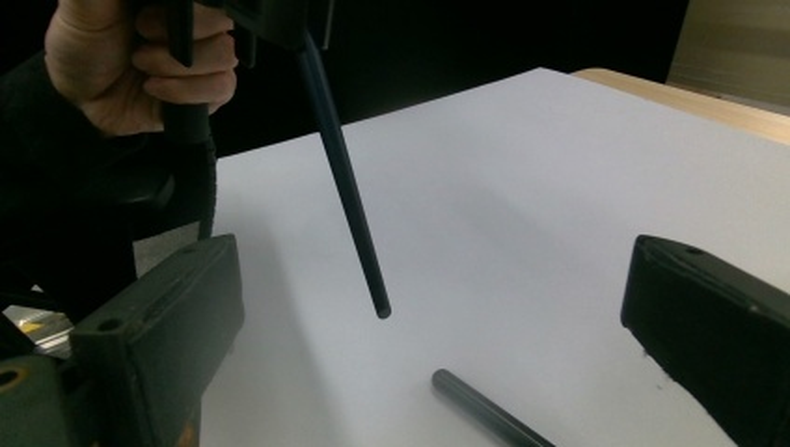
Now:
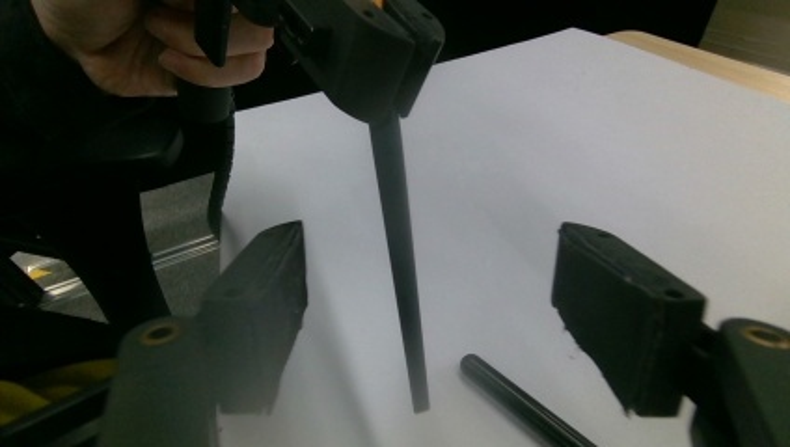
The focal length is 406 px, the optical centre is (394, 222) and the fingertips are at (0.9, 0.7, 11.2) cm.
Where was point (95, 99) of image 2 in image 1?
[99, 145]
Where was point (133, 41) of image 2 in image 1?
[126, 84]
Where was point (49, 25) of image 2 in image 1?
[58, 76]
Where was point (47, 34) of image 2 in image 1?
[58, 90]
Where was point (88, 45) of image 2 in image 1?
[90, 93]
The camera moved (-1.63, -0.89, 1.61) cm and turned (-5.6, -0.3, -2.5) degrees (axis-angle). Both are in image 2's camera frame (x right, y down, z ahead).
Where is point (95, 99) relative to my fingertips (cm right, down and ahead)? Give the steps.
Same point in image 1: (99, 145)
Lens distortion: small
With the camera's turn undone = (99, 145) rotated by (5.6, 0.3, 2.5) degrees = (99, 90)
Shift in y = 90 − 99 = -9 px, too small to triangulate
Depth by eye ≈ 21.0 cm
Right of the camera = (x − centre x) × depth ÷ focal length = (95 − 394) × 21.0 ÷ 406 = -15.5 cm
Down from the camera = (y − centre y) × depth ÷ focal length = (99 − 222) × 21.0 ÷ 406 = -6.4 cm
From the fingertips = (right, down, depth) − fingertips = (-15.5, -6.4, 21.0) − (0.9, 0.7, 11.2) = (-16.4, -7.1, 9.8) cm
Between the fingers? no
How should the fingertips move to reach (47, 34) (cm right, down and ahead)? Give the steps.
Same point in image 1: (58, 90)
Lens distortion: small
With the camera's turn undone = (58, 90) rotated by (5.6, 0.3, 2.5) degrees = (56, 30)
Shift in x = 56 − 47 = 9 px, too small to triangulate
Depth by eye ≈ 18.2 cm
Right of the camera ≈ -15.7 cm
Down from the camera ≈ -8.5 cm
From the fingertips = (right, down, depth) − fingertips = (-15.7, -8.5, 18.2) − (0.9, 0.7, 11.2) = (-16.6, -9.2, 7.0) cm
Between the fingers? no
